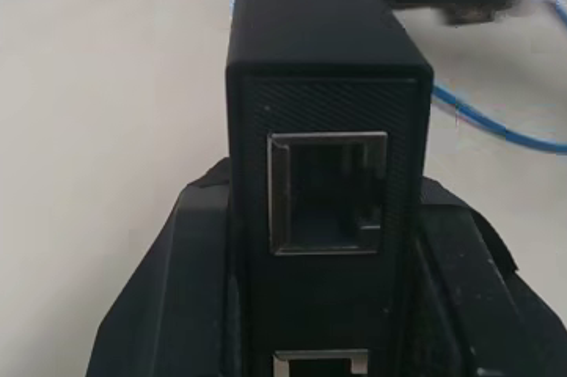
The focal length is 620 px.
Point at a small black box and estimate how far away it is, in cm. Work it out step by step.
Position in the image: (329, 82)
Edge pixels: (231, 215), (417, 215)
Size in the image = 417 - 231 = 186 px
Actual size ≈ 2.0 cm
Depth = focal length · actual size / size in the image = 620 · 2.0 / 186 = 6.7 cm
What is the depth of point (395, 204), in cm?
6.7
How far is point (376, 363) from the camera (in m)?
0.07
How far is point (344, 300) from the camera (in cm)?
7.1
